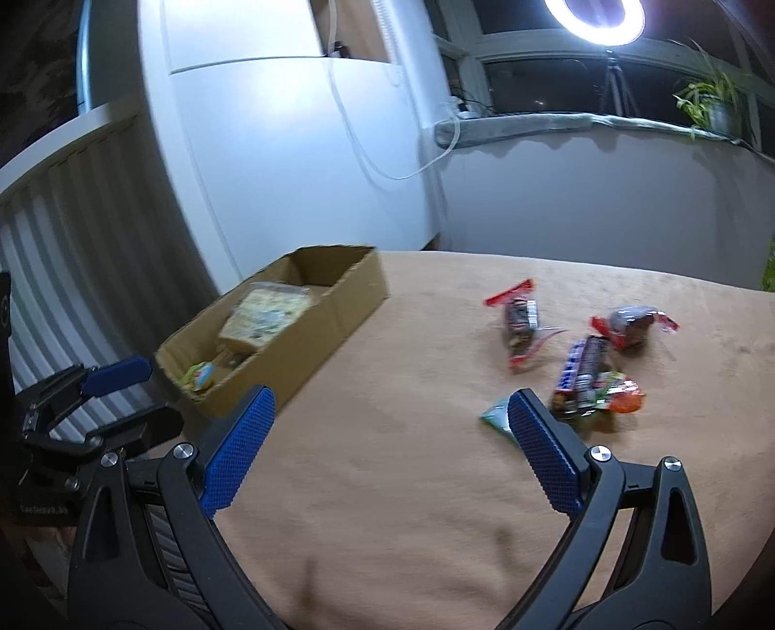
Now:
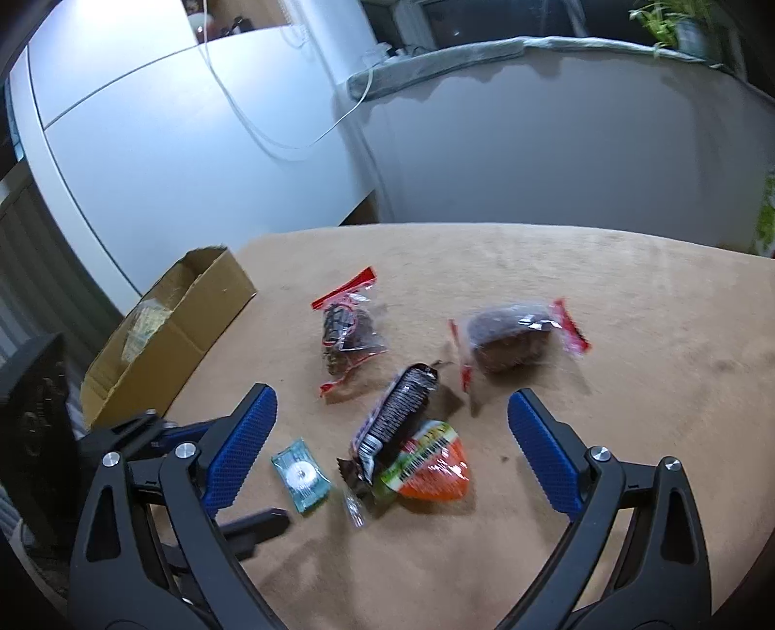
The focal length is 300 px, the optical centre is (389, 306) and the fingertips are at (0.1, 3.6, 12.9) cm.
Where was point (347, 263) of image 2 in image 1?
[486, 279]
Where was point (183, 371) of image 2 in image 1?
[321, 354]
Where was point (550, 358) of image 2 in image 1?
[650, 342]
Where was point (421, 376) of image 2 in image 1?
[600, 341]
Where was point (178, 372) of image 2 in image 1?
[317, 355]
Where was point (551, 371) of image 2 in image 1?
[653, 348]
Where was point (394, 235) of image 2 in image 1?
[518, 264]
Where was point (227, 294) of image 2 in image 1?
[372, 289]
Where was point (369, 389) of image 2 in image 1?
[545, 362]
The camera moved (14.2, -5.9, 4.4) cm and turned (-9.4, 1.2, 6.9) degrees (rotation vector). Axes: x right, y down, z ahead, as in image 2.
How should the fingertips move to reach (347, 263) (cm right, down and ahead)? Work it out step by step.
Match in image 1: (486, 279)
Lens distortion: small
Corrected for the turn = (486, 279) rotated by (9.4, -1.2, -6.9) degrees = (475, 217)
Shift in x = 475 - 347 = 128 px
Pixels from centre = 475 - 389 = 86 px
Depth = (focal length * move right - pixels from centre * move ahead) / shift = (300 * 14.2 - 86 * 4.4) / 128 = (4260 - 378.4) / 128 = 3881.6 / 128 = 30.3 cm
Right of the camera = (x - centre x) * depth / focal length = (347 - 389) * 30.3 / 300 = -4.2 cm
Down from the camera = (y - centre y) * depth / focal length = (263 - 306) * 30.3 / 300 = -4.3 cm
Offset = (right, down, depth) - fingertips = (-4.2, -4.3, 30.3) - (0.1, 3.6, 12.9) = (-4.3, -7.9, 17.4) cm
Between the fingers? no
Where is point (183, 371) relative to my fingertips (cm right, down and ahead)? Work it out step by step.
Match in image 1: (321, 354)
Lens distortion: too large to triangulate
Depth by eye ~ 24.5 cm
Right of the camera ~ -20.8 cm
Down from the camera ~ 6.5 cm
Offset = (right, down, depth) - fingertips = (-20.8, 6.5, 24.5) - (0.1, 3.6, 12.9) = (-20.9, 2.9, 11.6) cm
Between the fingers? no
